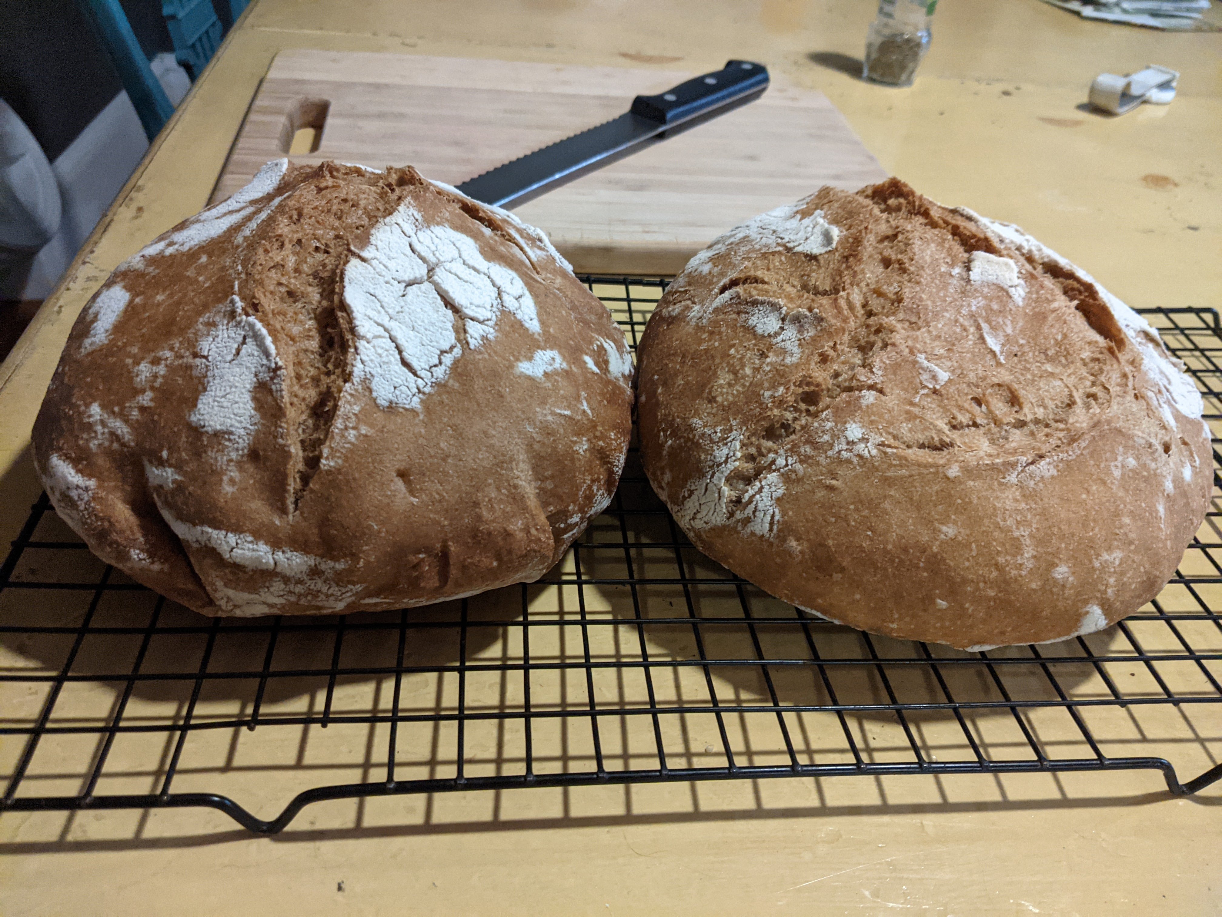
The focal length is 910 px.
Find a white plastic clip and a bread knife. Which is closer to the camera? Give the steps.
White plastic clip: at (1133, 89), depth ≈ 68.5 cm
Bread knife: at (620, 133), depth ≈ 51.6 cm
Comparison: 51.6 < 68.5
Closer to the camera: bread knife
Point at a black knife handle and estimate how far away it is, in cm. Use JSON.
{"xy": [703, 93], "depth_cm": 55.1}
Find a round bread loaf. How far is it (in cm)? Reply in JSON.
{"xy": [336, 400], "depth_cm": 28.9}
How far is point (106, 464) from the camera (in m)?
0.294
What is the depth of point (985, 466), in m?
0.302
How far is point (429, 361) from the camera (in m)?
0.298
